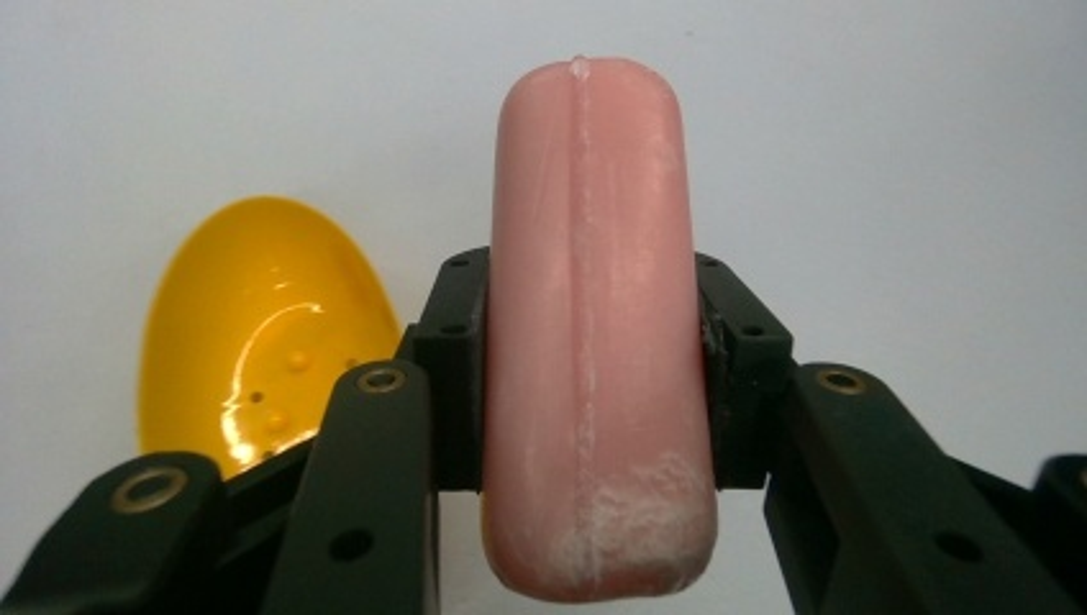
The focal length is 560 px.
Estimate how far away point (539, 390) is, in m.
0.079
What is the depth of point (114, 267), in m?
0.214
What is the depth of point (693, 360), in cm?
8.4
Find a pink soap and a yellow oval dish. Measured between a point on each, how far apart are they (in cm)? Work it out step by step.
Pink soap: pixel (590, 319), depth ≈ 8.2 cm
Yellow oval dish: pixel (262, 336), depth ≈ 18.6 cm
Gap in the image plane ≈ 10.1 cm
Depth gap = 18.6 - 8.2 = 10.4 cm
Total distance = √(gap in the image plane² + depth gap²) = √(10.1² + 10.4²) = 14.5 cm
